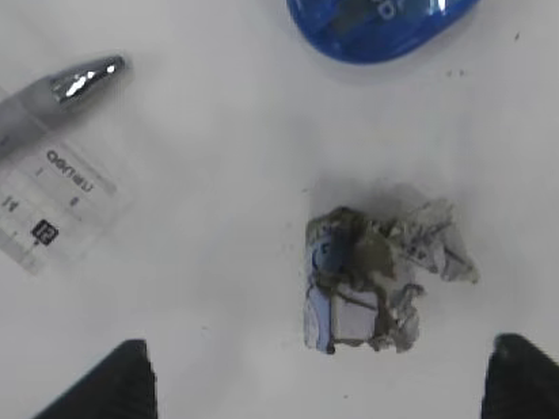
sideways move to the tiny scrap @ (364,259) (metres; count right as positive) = 0.012
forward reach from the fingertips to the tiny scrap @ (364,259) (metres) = 0.038
